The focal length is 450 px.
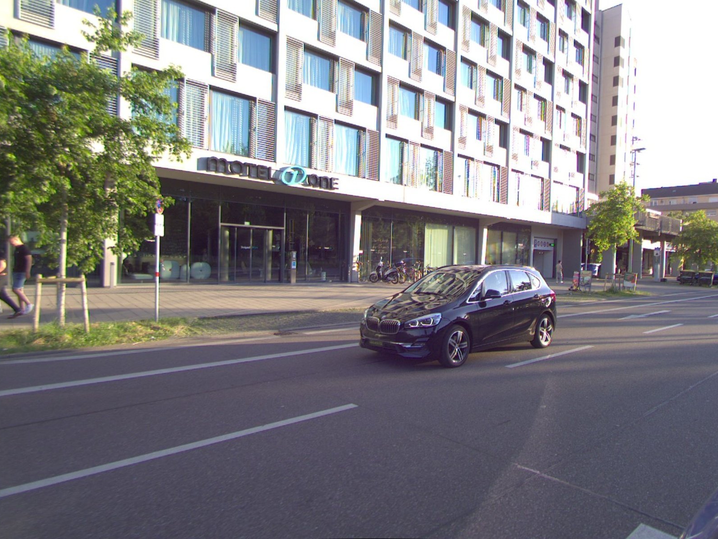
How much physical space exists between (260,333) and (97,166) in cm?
447

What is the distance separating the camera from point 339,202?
923 inches

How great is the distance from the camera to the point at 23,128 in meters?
7.90

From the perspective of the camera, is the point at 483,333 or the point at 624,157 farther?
the point at 624,157

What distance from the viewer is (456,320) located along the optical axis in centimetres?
667

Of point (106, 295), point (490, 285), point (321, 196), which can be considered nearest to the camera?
point (490, 285)

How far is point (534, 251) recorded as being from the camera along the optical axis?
132 feet

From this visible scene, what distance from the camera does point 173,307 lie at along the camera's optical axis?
40.3 feet

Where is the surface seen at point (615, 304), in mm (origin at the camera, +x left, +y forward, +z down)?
(-10553, 17972, 1373)

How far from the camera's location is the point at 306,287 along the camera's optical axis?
1913 centimetres

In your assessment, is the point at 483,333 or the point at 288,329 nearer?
the point at 483,333

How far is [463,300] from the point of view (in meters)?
7.09

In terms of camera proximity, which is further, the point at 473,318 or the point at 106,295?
the point at 106,295

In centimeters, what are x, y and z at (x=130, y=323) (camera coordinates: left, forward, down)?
(486, 973, 110)

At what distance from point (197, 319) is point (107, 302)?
3.46 metres

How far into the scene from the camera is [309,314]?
497 inches

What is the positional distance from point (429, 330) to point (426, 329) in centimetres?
5

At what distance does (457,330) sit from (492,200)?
23.0 metres

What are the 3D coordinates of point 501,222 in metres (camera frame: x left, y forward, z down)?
(-10.63, 32.82, -3.42)

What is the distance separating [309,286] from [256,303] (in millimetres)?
6026

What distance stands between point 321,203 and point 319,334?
13659 millimetres

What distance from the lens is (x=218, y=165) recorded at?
16992 millimetres

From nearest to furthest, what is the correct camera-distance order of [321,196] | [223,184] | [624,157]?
[223,184]
[321,196]
[624,157]
